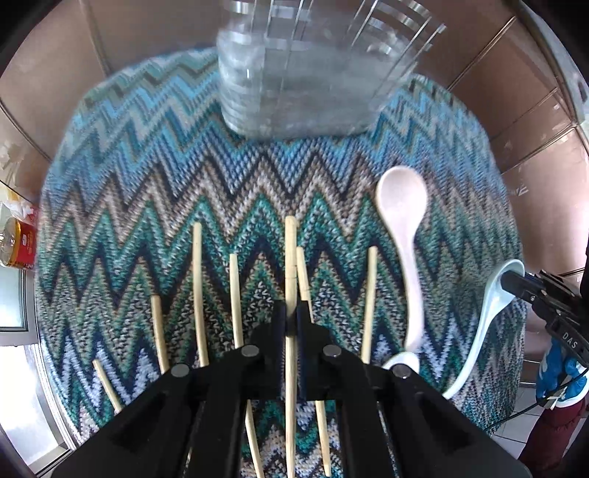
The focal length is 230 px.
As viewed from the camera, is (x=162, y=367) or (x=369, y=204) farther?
(x=369, y=204)

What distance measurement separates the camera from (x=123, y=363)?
111 mm

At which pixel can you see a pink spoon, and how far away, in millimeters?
(403,205), 161 millimeters

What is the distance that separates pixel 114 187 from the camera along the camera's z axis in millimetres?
134

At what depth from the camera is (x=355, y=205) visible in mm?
166

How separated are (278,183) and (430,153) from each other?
17.3 centimetres

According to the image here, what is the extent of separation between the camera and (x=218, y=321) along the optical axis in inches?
5.22

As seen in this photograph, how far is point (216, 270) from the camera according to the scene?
139 millimetres

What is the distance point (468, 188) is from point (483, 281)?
0.365 ft

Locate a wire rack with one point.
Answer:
(313, 70)

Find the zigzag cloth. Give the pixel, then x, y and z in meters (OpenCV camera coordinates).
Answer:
[155,191], at (-0.100, -0.041, 0.141)

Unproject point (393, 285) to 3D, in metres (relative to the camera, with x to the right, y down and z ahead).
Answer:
(0.078, 0.029, 0.159)

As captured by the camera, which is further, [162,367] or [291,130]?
[291,130]

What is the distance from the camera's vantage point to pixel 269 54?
85mm

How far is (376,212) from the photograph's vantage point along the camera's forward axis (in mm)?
169

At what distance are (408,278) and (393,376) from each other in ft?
0.34

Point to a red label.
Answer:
[23,239]

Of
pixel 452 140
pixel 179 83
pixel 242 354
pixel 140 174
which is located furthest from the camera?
pixel 452 140

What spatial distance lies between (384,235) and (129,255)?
0.19 m

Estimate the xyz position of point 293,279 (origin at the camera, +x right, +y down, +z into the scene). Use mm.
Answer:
(1, 20, 140)

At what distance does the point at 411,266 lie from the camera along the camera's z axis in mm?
156
